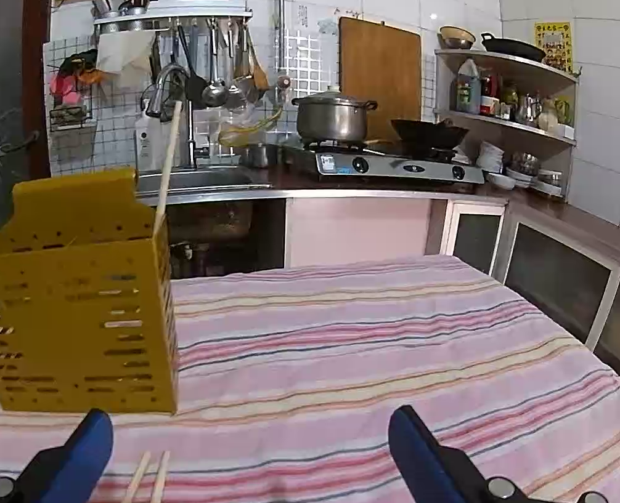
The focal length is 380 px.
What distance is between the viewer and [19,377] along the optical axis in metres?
0.204

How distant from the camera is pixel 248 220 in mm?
1142

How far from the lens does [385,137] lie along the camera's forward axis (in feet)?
5.583

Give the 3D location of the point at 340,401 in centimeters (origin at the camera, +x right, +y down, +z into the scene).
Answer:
(2.5, 11.0, 26.6)

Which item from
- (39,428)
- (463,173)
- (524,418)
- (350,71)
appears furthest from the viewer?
(350,71)

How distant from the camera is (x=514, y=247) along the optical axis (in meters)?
1.376

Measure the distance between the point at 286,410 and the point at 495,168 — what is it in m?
1.894

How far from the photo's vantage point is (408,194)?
1.176 m

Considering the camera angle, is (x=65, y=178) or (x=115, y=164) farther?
(x=115, y=164)

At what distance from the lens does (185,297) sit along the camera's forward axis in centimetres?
39.3

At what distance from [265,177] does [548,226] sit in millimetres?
1020

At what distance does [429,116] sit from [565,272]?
1020 mm

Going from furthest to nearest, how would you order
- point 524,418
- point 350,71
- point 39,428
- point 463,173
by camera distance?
point 350,71, point 463,173, point 524,418, point 39,428

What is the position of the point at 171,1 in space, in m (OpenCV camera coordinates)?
(-0.484, -1.009, 1.184)

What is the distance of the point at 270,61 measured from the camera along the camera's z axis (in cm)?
142.7

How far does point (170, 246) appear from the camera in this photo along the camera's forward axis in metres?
1.073

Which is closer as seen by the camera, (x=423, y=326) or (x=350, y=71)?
(x=423, y=326)

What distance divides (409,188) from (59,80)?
133.8 cm

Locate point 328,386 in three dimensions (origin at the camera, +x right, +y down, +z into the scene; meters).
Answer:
(0.016, 0.103, 0.280)

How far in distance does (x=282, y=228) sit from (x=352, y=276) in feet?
2.127

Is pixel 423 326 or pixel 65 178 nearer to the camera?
pixel 65 178

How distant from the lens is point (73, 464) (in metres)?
0.069

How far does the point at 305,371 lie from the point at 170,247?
89.0 centimetres
